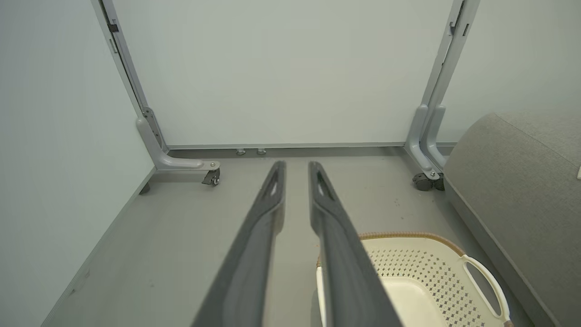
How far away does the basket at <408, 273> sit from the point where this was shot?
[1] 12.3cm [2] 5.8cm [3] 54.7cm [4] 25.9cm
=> [3]
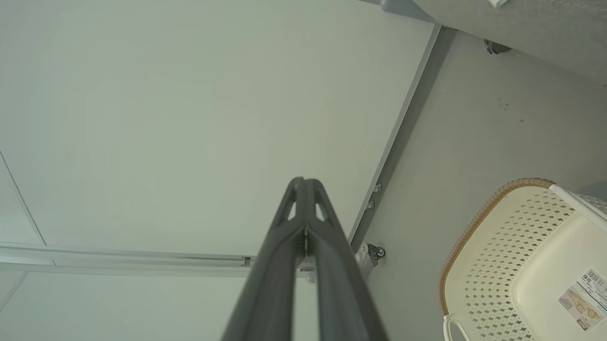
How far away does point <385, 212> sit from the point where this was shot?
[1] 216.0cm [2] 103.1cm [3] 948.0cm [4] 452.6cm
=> [2]
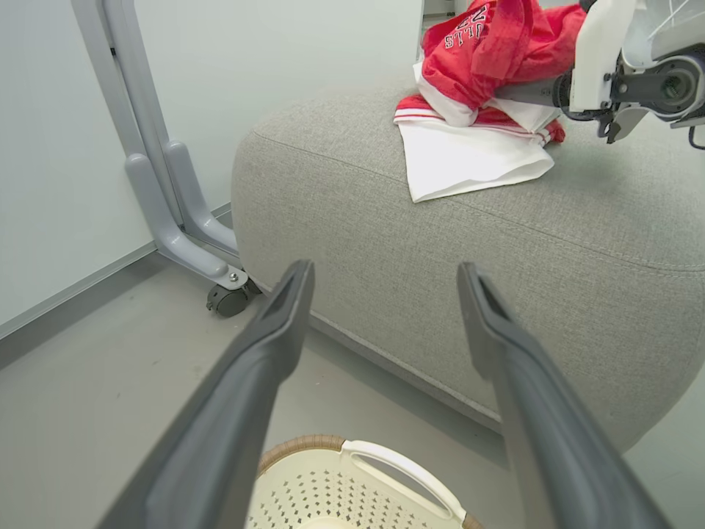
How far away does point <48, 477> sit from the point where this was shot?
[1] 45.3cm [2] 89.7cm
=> [1]
